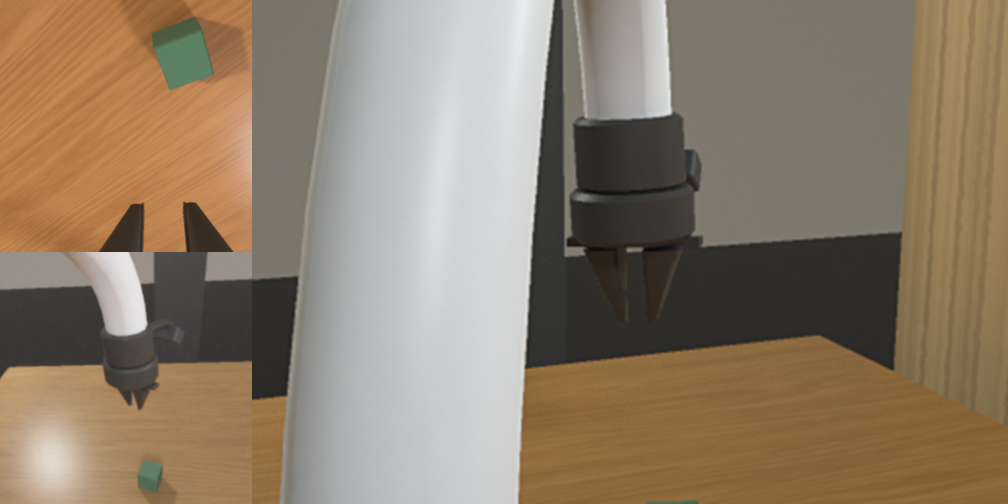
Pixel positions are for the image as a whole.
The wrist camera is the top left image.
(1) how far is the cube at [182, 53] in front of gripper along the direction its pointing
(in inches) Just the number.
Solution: 5.2
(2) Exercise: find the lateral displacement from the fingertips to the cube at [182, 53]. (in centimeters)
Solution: 1.6 right
